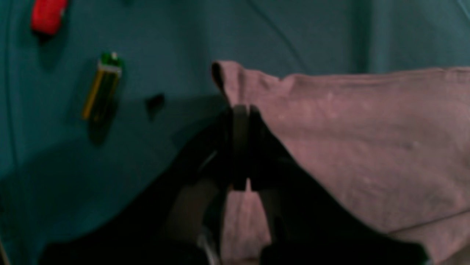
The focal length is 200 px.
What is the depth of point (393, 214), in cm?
17.7
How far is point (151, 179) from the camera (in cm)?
16.7
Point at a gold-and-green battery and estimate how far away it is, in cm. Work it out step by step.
Location: (100, 98)
Opposite edges: (93, 121), (115, 53)
Apparent size = √((115 - 93)² + (121 - 53)²) = 71 px
True size ≈ 5.5 cm
Distance from the camera = focal length × true size / apparent size = 200 × 5.5 / 71 = 15.5 cm
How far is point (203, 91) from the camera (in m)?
0.16
